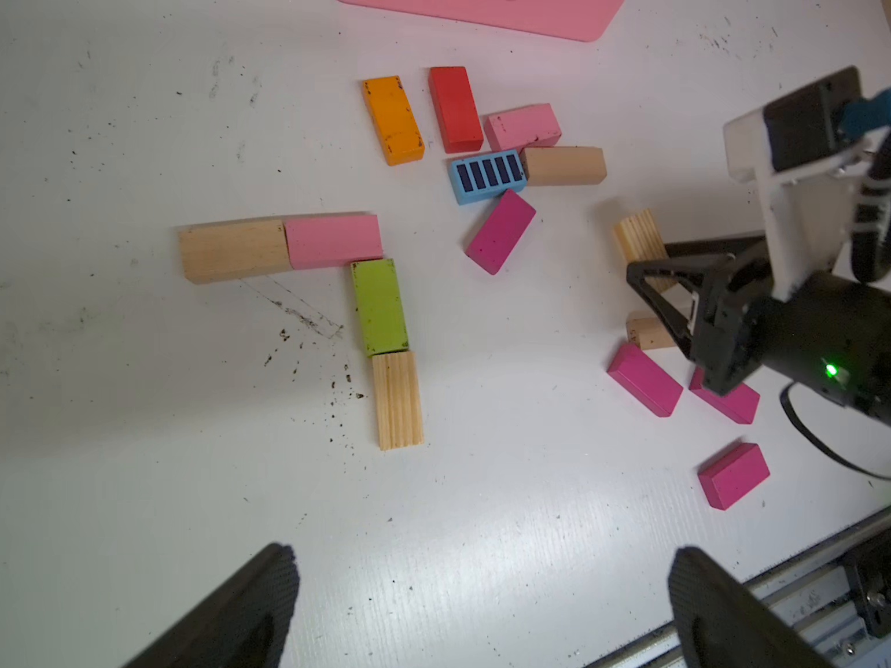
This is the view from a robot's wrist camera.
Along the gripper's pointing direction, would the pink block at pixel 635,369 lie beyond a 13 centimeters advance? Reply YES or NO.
YES.

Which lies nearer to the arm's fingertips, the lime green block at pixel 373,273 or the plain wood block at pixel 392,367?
Given the lime green block at pixel 373,273 and the plain wood block at pixel 392,367, the closer one to the gripper is the plain wood block.

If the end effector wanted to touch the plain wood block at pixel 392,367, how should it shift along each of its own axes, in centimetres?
The hand-frame displacement from the fingertips to the plain wood block at pixel 392,367 is 6.2 centimeters left, 4.1 centimeters down and 16.2 centimeters forward.

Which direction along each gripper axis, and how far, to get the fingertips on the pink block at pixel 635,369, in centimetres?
Measured from the fingertips in the gripper frame, the pink block at pixel 635,369 lies 12.0 centimeters right, 6.8 centimeters down and 20.6 centimeters forward.

